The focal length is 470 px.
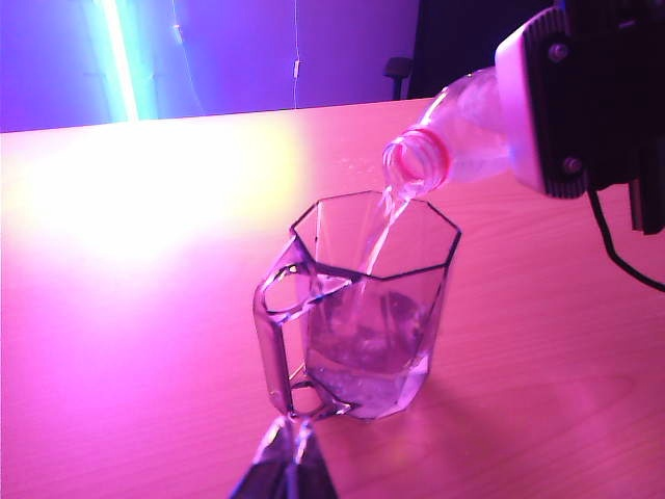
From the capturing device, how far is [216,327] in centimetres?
31.5

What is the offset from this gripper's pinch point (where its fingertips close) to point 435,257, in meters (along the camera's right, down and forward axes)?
(0.055, -0.035, 0.131)

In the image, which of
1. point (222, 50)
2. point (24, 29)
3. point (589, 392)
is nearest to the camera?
point (589, 392)

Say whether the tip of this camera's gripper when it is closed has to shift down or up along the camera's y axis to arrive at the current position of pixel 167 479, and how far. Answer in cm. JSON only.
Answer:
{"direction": "down", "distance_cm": 7.2}

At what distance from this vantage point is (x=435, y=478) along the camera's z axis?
23.0cm

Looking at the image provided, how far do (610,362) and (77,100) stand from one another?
180.5cm

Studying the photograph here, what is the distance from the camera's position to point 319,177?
51.5cm

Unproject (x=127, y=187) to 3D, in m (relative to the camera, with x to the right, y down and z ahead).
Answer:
(-0.219, -0.065, 0.484)

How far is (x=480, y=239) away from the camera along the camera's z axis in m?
0.416

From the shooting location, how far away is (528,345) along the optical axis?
30.8 cm

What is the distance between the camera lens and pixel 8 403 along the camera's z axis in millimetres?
262

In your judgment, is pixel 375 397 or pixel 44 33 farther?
pixel 44 33

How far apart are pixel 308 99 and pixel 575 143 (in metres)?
1.801

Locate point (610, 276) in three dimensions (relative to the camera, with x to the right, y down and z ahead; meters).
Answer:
(0.212, 0.020, 0.374)

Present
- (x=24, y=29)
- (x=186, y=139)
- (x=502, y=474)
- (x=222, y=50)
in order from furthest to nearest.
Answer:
(x=222, y=50) > (x=24, y=29) > (x=186, y=139) > (x=502, y=474)

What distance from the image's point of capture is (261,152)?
1.879ft

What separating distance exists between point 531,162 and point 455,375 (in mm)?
138

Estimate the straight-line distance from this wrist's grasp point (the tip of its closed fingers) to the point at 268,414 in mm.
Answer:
175

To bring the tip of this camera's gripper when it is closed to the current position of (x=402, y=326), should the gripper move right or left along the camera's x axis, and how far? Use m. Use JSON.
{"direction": "right", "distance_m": 0.037}

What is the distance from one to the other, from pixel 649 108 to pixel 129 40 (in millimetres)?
1756

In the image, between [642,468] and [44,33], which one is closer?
[642,468]

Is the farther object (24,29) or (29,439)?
(24,29)

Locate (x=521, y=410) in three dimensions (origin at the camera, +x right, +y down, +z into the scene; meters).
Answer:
(0.100, 0.089, 0.265)

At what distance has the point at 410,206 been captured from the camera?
25.0 cm

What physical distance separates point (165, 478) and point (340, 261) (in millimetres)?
139

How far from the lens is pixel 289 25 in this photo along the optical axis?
5.691 feet

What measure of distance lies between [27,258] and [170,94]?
150.8 cm
